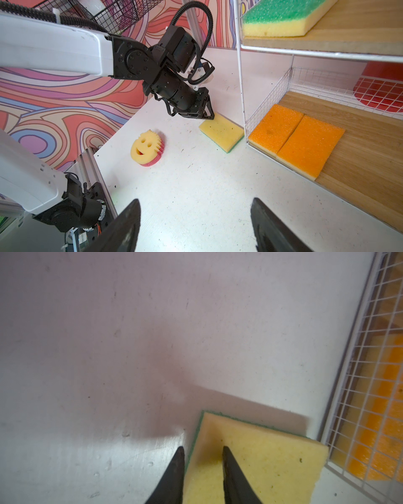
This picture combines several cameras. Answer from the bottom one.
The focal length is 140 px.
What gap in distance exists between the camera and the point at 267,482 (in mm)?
109

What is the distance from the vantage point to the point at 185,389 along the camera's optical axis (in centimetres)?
10.6

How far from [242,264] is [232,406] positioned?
10.1 cm

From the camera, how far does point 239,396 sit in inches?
4.62

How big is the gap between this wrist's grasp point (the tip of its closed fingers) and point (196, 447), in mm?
7

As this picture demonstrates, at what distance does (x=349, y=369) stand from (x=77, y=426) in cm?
23.1

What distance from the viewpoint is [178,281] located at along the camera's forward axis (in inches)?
3.69

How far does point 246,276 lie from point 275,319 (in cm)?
3.8

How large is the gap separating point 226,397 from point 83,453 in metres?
0.108

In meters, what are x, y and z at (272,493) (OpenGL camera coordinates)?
(0.055, -0.088, -0.112)

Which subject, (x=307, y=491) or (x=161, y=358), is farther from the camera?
(x=307, y=491)

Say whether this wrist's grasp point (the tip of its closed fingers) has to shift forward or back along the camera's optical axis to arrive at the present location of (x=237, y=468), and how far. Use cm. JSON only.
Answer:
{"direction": "back", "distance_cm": 2.1}

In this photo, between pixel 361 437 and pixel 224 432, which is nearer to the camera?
pixel 224 432

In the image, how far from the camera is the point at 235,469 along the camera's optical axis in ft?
0.237

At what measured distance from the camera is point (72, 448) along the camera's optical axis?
9.4 cm

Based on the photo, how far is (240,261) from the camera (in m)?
0.101

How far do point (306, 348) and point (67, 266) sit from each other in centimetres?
17.9

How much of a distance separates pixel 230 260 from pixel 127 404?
119 millimetres

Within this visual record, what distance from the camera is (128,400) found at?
9.8 cm

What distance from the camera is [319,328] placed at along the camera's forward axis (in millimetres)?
126

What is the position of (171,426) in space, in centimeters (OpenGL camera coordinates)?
(-2.4, -3.6, -10.8)

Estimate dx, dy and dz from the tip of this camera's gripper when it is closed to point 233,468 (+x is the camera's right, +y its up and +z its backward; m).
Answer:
(0.017, 0.006, 0.021)

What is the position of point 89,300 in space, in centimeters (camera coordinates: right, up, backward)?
(-6.8, 4.2, -8.4)

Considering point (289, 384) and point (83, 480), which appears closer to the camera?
point (83, 480)

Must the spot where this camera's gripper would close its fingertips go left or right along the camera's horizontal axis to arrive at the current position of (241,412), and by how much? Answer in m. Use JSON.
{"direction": "right", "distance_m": 0.034}
